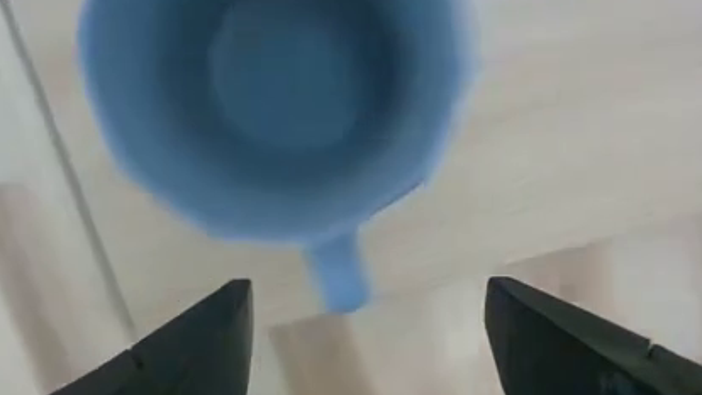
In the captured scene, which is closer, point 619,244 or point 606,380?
point 606,380

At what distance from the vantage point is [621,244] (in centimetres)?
28.7

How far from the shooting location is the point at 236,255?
0.760 feet

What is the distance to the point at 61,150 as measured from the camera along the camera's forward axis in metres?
0.22

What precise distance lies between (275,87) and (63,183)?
13.0cm

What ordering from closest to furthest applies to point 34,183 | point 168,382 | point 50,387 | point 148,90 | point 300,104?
point 168,382, point 148,90, point 300,104, point 34,183, point 50,387

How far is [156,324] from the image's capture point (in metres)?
0.24

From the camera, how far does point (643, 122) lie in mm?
229

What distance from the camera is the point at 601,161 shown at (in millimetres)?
231

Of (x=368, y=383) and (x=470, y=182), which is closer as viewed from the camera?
(x=470, y=182)

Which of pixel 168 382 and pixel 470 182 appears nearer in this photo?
pixel 168 382

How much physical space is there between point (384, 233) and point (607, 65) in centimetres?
11.1

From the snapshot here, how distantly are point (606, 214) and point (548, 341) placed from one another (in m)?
0.17

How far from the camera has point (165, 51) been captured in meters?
0.16

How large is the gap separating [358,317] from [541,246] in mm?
100

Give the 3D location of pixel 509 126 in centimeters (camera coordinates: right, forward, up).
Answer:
(6.3, 22.7, 2.9)

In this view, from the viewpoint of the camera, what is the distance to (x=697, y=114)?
0.752 feet

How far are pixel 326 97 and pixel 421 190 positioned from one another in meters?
0.06

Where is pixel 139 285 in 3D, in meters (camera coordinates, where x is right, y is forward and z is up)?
(-0.091, 0.232, -0.038)

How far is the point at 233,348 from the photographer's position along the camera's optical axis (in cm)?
8.8

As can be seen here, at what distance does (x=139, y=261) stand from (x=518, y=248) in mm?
161

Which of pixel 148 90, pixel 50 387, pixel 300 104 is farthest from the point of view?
pixel 50 387

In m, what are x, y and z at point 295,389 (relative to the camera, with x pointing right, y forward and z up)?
(-0.030, 0.292, -0.103)
